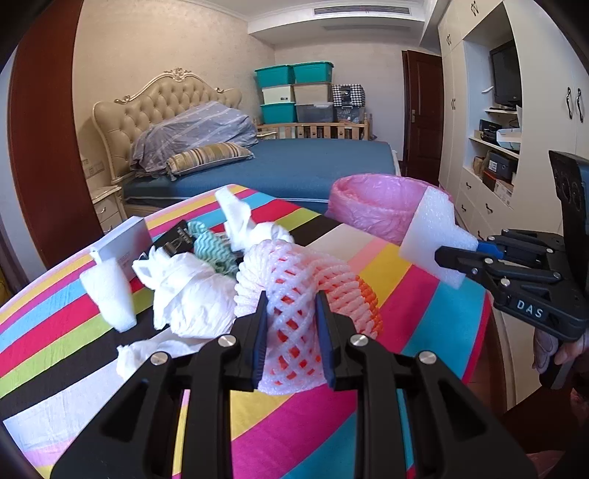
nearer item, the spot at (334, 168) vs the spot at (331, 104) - the spot at (334, 168)
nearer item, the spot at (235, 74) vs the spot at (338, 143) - the spot at (338, 143)
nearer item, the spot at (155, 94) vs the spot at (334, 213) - the spot at (334, 213)
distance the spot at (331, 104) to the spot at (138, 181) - 2.7 metres
